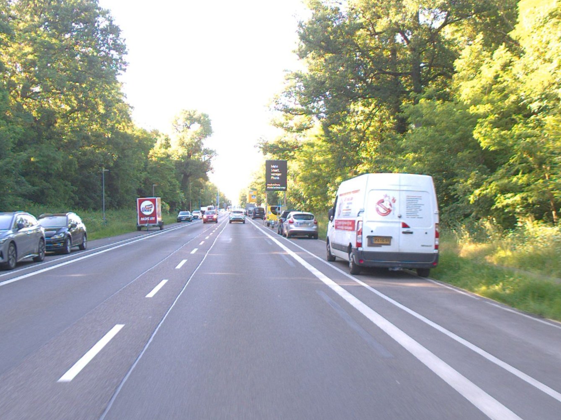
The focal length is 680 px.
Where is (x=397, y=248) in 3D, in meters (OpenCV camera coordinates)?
(2.79, 0.87, 16.38)

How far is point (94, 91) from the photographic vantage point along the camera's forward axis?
52978 millimetres

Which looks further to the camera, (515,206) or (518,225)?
(518,225)

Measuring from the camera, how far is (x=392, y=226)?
16.4 meters

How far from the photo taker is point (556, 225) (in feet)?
73.7

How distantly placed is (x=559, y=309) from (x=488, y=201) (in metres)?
17.5

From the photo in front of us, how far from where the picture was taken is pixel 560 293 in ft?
38.8

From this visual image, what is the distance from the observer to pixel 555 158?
799 inches

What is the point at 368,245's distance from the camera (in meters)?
16.4

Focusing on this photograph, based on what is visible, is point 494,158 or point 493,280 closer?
point 493,280

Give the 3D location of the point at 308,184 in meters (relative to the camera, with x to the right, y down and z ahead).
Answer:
(3.21, -2.80, 77.60)

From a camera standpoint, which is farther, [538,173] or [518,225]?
[518,225]

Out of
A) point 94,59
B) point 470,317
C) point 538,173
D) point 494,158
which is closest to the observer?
point 470,317

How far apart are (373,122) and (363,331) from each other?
178 feet

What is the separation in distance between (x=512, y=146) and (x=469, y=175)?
4906 mm

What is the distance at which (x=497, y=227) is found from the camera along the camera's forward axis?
25.1m

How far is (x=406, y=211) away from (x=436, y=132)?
1450 cm

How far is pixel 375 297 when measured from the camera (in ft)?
41.2

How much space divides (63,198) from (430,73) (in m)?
37.0

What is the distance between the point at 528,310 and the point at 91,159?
197ft

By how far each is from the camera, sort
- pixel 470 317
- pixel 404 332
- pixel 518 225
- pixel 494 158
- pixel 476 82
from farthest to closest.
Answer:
pixel 494 158 → pixel 476 82 → pixel 518 225 → pixel 470 317 → pixel 404 332

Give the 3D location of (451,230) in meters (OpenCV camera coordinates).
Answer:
(8.10, 0.94, 32.55)

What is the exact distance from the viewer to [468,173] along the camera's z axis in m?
29.3
